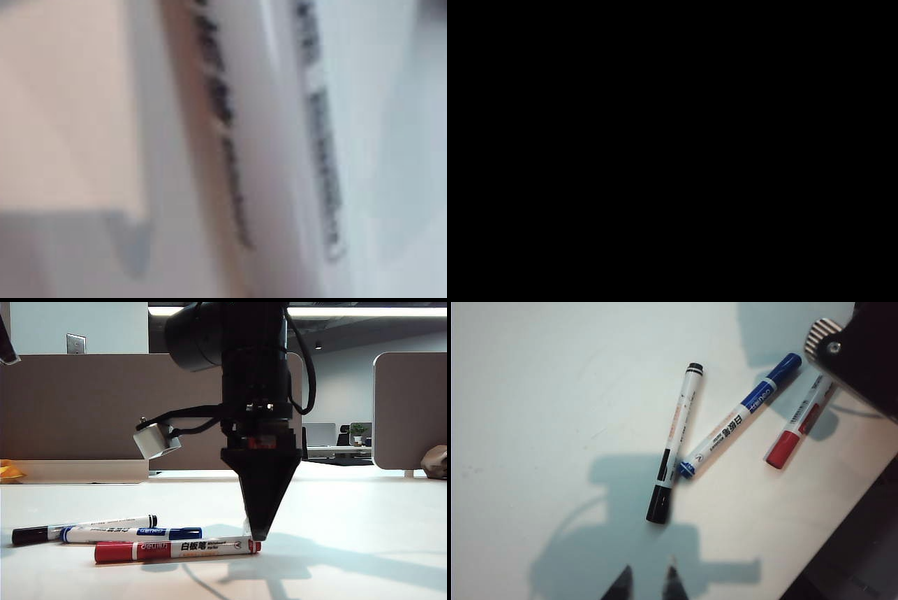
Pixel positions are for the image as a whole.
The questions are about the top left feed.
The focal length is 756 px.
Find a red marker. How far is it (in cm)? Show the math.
Location: (254, 70)
Edge pixels: (206, 90), (323, 73)
Size in the image = sqrt((323 - 206)^2 + (90 - 73)^2) = 118 px
True size ≈ 1.5 cm
Depth = focal length * true size / size in the image = 756 * 1.5 / 118 = 9.6 cm
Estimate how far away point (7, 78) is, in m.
0.104
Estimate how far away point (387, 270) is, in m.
0.119
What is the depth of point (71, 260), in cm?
11.7
